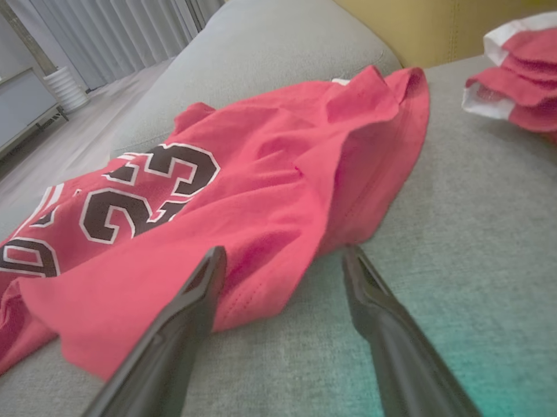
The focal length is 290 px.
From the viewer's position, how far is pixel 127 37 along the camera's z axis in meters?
3.23

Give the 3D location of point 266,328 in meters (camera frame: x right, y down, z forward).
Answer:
(-0.005, 0.050, 0.116)

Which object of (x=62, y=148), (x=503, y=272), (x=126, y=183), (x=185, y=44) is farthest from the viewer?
(x=185, y=44)

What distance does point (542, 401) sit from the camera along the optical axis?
75 millimetres

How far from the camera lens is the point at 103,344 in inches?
4.28

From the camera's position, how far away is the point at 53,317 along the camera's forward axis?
0.12m

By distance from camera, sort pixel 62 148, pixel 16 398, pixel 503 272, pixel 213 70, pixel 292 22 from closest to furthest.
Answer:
pixel 503 272 → pixel 16 398 → pixel 213 70 → pixel 292 22 → pixel 62 148

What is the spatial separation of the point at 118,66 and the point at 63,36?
60.9cm

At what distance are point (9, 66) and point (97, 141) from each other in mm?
1657

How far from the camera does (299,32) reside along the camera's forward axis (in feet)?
1.95

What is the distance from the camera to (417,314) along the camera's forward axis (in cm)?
10.2

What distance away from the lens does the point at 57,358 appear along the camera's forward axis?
140 mm

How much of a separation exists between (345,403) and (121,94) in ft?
10.57

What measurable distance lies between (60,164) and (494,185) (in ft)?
7.18

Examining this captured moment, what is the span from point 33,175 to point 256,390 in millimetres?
2301

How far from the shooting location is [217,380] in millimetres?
107

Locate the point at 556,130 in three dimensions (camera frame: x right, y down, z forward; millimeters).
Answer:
(119, -34, 120)

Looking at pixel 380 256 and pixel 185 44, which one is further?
pixel 185 44

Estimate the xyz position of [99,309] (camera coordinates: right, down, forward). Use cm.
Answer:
(-7.9, 4.5, 12.2)

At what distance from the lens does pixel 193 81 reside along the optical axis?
22.16 inches

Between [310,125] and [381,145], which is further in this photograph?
[310,125]

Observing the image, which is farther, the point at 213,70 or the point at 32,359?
the point at 213,70

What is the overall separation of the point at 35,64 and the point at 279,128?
3614mm
